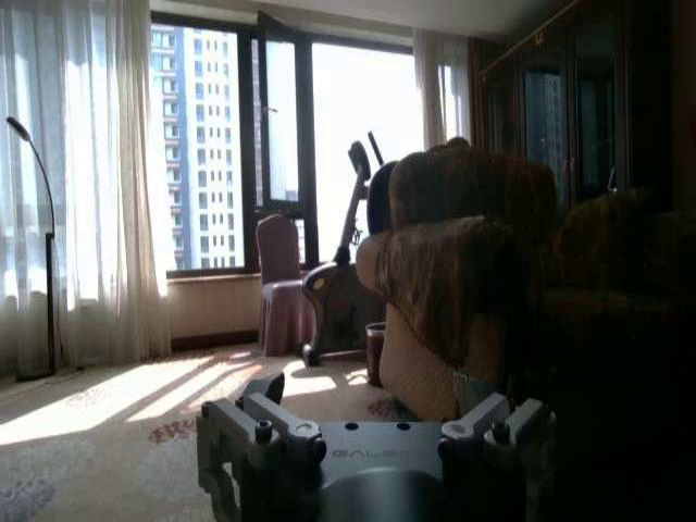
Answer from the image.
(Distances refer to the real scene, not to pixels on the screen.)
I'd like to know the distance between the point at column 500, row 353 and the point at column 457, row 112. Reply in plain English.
Roughly 3.20m in a straight line.
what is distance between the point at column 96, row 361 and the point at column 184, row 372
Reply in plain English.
Roughly 0.88m.
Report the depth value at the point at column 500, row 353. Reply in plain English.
Approximately 1.02m.
